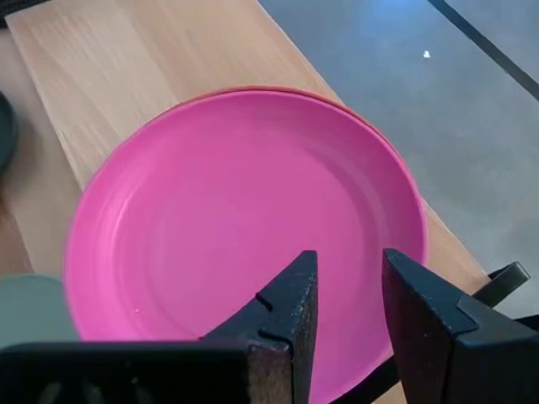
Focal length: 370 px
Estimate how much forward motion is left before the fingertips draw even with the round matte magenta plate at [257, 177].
0.134 meters
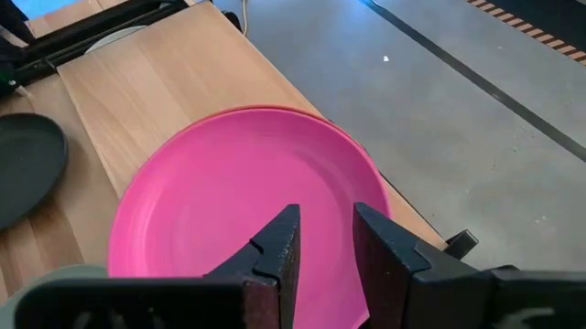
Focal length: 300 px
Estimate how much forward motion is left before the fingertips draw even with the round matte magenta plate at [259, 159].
0.143 meters
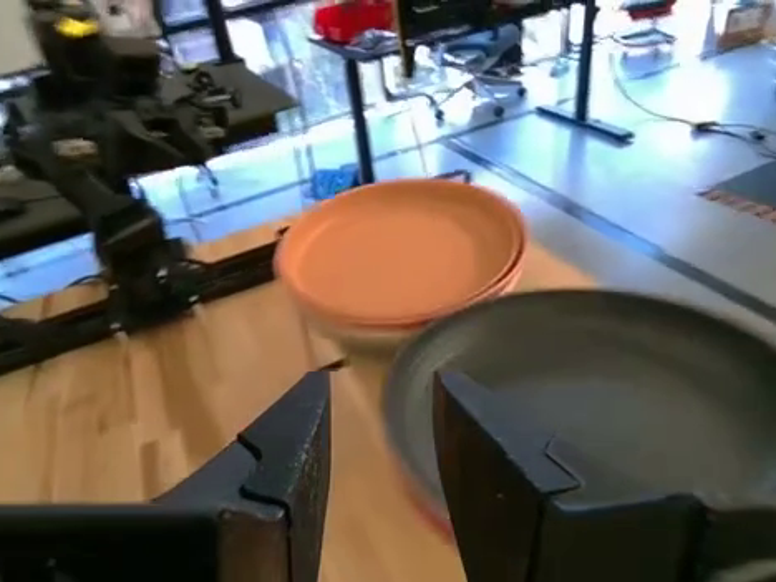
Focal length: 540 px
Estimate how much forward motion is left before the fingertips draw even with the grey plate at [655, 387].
0.150 meters
